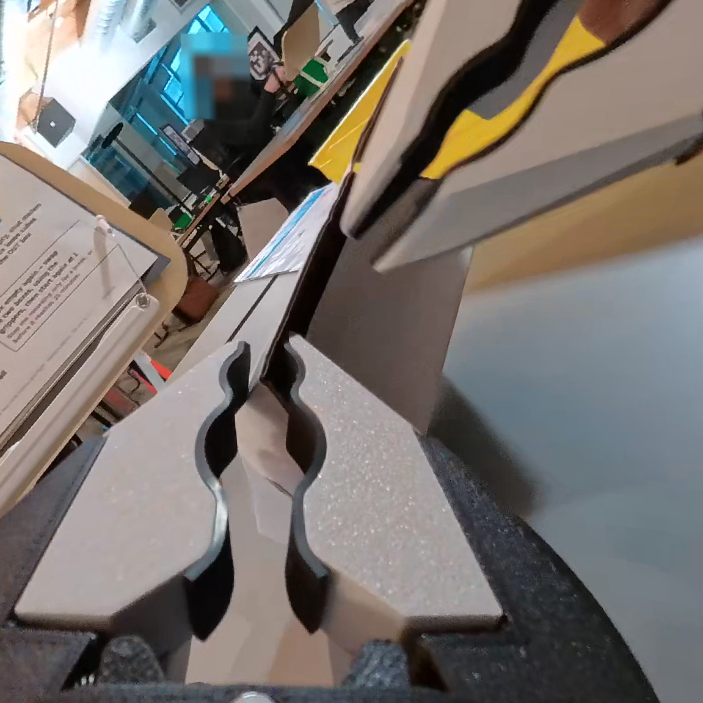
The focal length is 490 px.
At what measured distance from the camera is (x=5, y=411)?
12.36 inches

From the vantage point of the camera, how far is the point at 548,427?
230 millimetres

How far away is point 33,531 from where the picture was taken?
66 millimetres

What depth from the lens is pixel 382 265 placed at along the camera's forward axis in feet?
0.419

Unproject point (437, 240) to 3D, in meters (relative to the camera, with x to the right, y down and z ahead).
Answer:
(0.018, -0.025, 0.123)

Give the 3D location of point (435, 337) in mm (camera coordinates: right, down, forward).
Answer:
(32, -5, 218)

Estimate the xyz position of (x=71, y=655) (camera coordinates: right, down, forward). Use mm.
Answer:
(-34, 37, 52)

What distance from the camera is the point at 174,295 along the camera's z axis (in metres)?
0.408

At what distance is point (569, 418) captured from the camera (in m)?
0.227

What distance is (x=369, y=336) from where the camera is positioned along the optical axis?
174 millimetres

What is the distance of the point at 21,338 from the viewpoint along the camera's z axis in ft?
1.109

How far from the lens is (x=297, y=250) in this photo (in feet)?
2.386
